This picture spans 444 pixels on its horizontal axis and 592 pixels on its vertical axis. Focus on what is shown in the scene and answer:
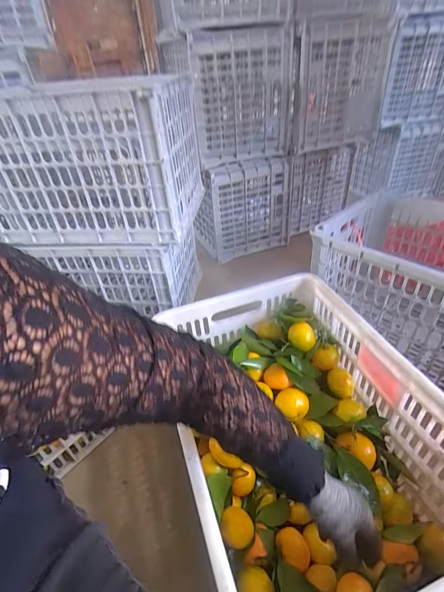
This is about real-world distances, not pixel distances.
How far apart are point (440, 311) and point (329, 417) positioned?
316 mm

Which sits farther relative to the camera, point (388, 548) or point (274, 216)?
point (274, 216)

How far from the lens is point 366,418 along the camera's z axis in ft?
1.83

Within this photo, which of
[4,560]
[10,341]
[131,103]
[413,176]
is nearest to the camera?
[10,341]

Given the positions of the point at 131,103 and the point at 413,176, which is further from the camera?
the point at 413,176

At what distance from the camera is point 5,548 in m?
0.26

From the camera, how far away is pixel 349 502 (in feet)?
1.27

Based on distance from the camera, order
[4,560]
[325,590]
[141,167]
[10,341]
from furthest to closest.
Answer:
[141,167], [325,590], [4,560], [10,341]

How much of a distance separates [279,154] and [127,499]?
108.8cm

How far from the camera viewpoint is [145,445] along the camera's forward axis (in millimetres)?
703

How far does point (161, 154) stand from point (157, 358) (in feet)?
1.72

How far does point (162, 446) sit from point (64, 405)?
0.58 m

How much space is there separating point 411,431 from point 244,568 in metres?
0.32

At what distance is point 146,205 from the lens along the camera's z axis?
719mm

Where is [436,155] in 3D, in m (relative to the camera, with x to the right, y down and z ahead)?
(1.069, -0.704, 1.621)

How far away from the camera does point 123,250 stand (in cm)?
79.4

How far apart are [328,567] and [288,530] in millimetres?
68

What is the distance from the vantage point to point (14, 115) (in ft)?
2.12

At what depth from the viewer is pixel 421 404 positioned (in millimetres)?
464

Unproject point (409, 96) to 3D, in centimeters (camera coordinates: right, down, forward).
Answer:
(84.3, -89.7, 145.9)

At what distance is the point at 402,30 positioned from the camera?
1.23 m

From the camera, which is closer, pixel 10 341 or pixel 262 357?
pixel 10 341

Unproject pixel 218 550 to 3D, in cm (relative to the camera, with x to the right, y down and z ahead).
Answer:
(-0.3, 25.3, 32.3)
